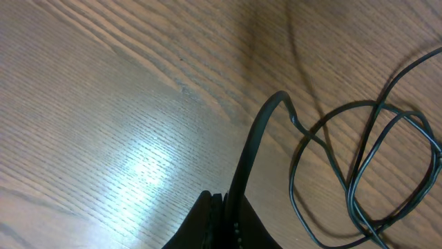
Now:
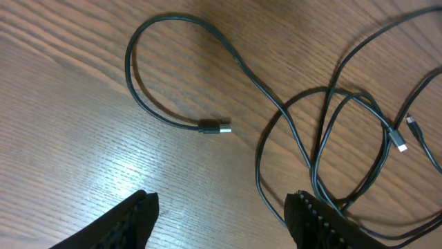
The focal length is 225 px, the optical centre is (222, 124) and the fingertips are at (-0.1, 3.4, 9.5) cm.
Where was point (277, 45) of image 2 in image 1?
[328, 53]
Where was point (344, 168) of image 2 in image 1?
[382, 188]
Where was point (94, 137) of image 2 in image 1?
[137, 125]
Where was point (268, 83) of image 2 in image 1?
[313, 91]
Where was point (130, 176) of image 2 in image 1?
[166, 167]
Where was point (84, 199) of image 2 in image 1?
[120, 183]
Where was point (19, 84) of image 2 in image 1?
[79, 68]
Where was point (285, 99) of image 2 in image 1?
[329, 109]
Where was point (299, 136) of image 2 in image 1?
[339, 149]
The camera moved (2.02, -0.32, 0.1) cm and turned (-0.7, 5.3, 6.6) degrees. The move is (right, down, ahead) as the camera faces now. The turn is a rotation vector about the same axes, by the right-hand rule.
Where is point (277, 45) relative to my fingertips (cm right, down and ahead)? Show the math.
In image 1: (328, 53)
Lens distortion: small
With the camera's turn undone = (328, 53) rotated by (0.7, -5.3, -6.6) degrees = (295, 42)
Parallax in x = 295 - 277 = 18 px
Pixels from centre = 295 - 222 = 73 px
Depth = (focal length * move right - pixels from centre * move ahead) / parallax = (225 * 2.02 - 73 * 0.1) / 18 = (454.5 - 7.3) / 18 = 447.2 / 18 = 24.8 cm
Right of the camera = (x - centre x) * depth / focal length = (277 - 222) * 24.8 / 225 = 6.1 cm
Down from the camera = (y - centre y) * depth / focal length = (45 - 124) * 24.8 / 225 = -8.7 cm
From the fingertips = (right, down, depth) - fingertips = (6.1, -8.7, 24.8) - (-0.1, 3.4, 9.5) = (6.2, -12.1, 15.3) cm
Between the fingers? no
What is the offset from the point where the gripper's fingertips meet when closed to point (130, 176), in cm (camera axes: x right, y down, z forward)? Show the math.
In image 1: (166, 167)
Lens distortion: small
With the camera's turn undone = (166, 167) rotated by (0.7, -5.3, -6.6) degrees = (149, 173)
Parallax in x = 149 - 130 = 19 px
Pixels from centre = 149 - 222 = -73 px
Depth = (focal length * move right - pixels from centre * move ahead) / parallax = (225 * 2.02 - (-73) * 0.1) / 19 = (454.5 - (-7.3)) / 19 = 461.8 / 19 = 24.3 cm
Right of the camera = (x - centre x) * depth / focal length = (130 - 222) * 24.3 / 225 = -9.9 cm
Down from the camera = (y - centre y) * depth / focal length = (176 - 124) * 24.3 / 225 = 5.6 cm
From the fingertips = (right, down, depth) - fingertips = (-9.9, 5.6, 24.3) - (-0.1, 3.4, 9.5) = (-9.8, 2.2, 14.8) cm
Between the fingers? no
